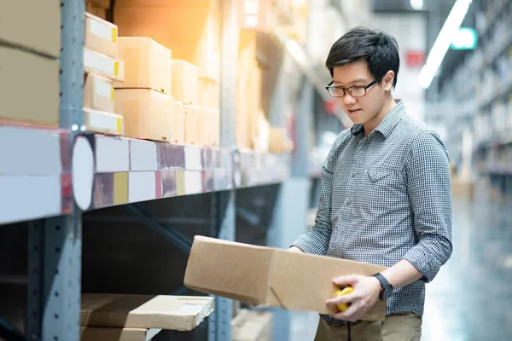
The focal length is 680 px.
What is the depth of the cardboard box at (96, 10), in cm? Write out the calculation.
Opposite edges: (86, 4), (106, 13)
Real size ≈ 9.3 cm
Size in the image = √((106 − 86)² + (13 − 4)²) = 22 px
Distance from the camera = focal length × real size / size in the image = 680 × 9.3 / 22 = 287.5 cm
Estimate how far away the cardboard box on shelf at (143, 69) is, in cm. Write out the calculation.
Opposite edges: (143, 36), (143, 88)
Real size ≈ 17.6 cm
Size in the image = 88 − 36 = 52 px
Distance from the camera = focal length × real size / size in the image = 680 × 17.6 / 52 = 230.2 cm
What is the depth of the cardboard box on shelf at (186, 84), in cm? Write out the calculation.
Opposite edges: (184, 60), (184, 103)
Real size ≈ 17.7 cm
Size in the image = 103 − 60 = 43 px
Distance from the camera = focal length × real size / size in the image = 680 × 17.7 / 43 = 279.9 cm
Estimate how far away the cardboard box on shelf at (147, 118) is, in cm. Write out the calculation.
Opposite edges: (114, 111), (173, 111)
Real size ≈ 19.8 cm
Size in the image = 173 − 114 = 59 px
Distance from the camera = focal length × real size / size in the image = 680 × 19.8 / 59 = 228.2 cm
